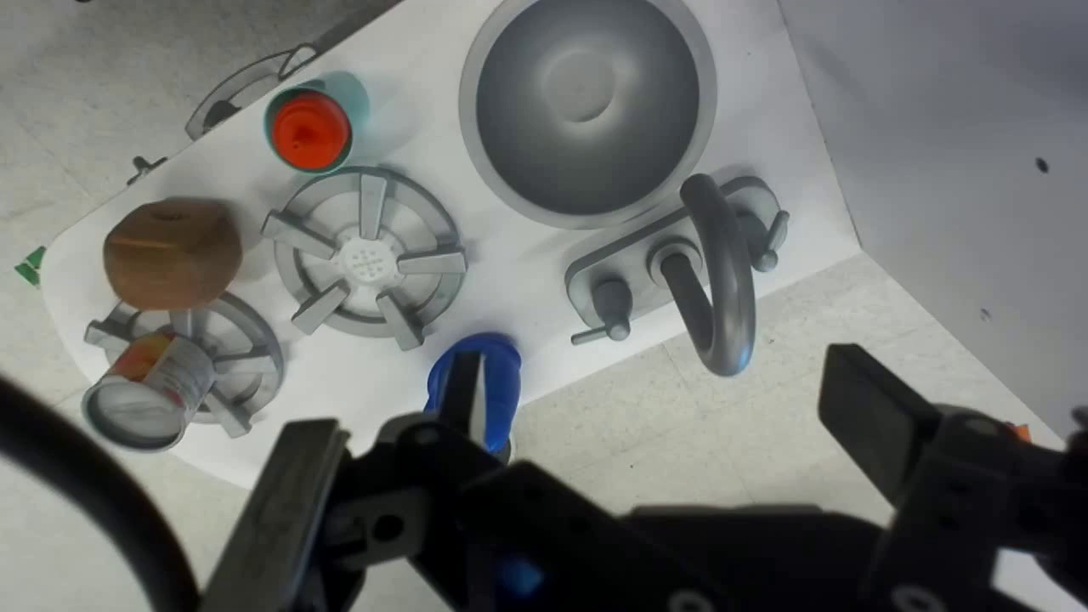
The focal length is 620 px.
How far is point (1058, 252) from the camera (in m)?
0.21
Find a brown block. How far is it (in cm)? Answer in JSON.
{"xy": [172, 253], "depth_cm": 37.2}
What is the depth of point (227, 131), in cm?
40.5
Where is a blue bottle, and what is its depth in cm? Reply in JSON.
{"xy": [504, 374], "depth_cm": 45.8}
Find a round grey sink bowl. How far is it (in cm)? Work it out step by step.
Position in the image: (468, 111)
Opposite edges: (459, 114), (714, 114)
Size in pixels = 714 - 459 = 255 px
Physical size ≈ 16.6 cm
Distance = focal length × physical size / size in pixels = 620 × 16.6 / 255 = 40.4 cm
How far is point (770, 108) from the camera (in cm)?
40.4
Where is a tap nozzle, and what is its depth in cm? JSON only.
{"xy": [733, 292], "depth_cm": 29.8}
